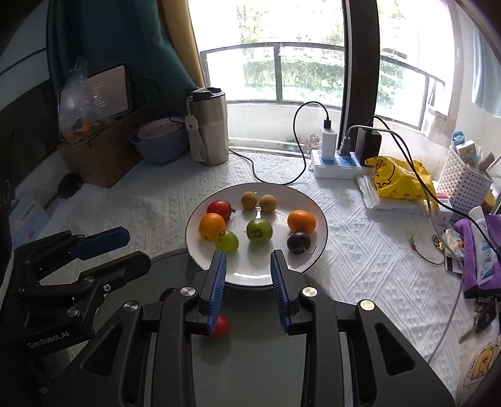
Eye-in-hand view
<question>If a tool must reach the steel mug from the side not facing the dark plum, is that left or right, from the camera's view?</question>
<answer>left</answer>
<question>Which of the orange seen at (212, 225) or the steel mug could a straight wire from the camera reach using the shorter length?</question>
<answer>the orange</answer>
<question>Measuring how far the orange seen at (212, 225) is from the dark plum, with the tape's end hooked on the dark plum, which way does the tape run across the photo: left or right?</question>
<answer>left</answer>
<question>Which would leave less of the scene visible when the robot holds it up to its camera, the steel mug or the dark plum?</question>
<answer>the steel mug</answer>
